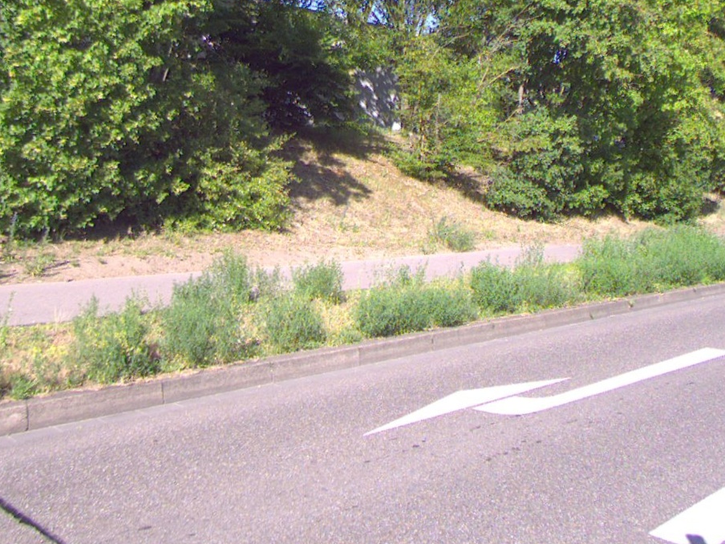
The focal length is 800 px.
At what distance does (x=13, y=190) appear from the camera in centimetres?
956

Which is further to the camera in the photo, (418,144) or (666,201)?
(666,201)

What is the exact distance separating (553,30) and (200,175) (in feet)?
28.9

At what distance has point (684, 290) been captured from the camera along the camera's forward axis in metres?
11.8

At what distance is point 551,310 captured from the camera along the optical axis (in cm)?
940

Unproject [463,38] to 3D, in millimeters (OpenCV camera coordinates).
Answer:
(2865, -6422, 22626)

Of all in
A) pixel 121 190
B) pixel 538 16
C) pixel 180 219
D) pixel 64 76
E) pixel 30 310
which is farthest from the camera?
pixel 538 16

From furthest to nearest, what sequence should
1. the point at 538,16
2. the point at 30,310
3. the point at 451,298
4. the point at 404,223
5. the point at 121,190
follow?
the point at 538,16 → the point at 404,223 → the point at 121,190 → the point at 451,298 → the point at 30,310

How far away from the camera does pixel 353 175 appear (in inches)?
674

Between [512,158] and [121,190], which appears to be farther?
[512,158]

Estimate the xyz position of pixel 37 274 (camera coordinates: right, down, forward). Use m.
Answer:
(-3.89, 0.05, 9.23)

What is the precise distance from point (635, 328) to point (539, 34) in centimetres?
1141

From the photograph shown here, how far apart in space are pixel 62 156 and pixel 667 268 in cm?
839

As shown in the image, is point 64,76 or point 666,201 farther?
point 666,201

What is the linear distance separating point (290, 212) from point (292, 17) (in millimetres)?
5752

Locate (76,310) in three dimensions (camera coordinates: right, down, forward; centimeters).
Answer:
(-276, 36, 752)

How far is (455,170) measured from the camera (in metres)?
20.1

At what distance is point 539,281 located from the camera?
9.73m

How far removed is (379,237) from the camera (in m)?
14.3

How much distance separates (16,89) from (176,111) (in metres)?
4.15

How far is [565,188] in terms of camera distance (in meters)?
18.6

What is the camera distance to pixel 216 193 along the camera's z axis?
1268 centimetres

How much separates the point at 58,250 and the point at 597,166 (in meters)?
13.4
